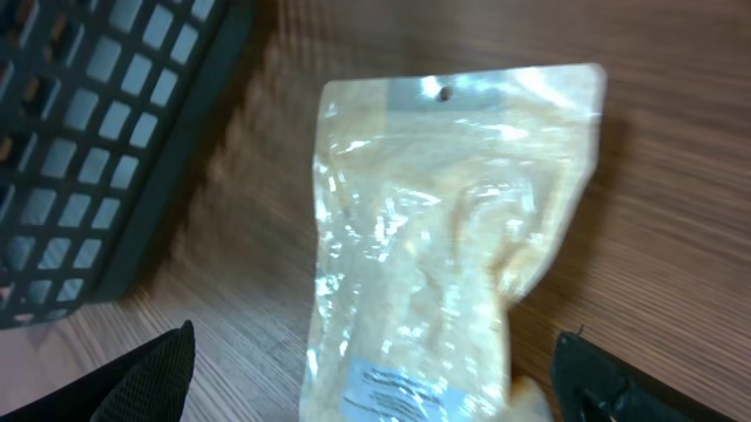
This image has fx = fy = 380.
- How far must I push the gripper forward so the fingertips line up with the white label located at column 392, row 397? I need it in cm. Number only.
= 6.3
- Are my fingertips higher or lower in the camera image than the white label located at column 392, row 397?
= Higher.
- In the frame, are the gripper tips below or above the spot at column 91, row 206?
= Below.
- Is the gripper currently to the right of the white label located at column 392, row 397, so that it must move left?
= No.
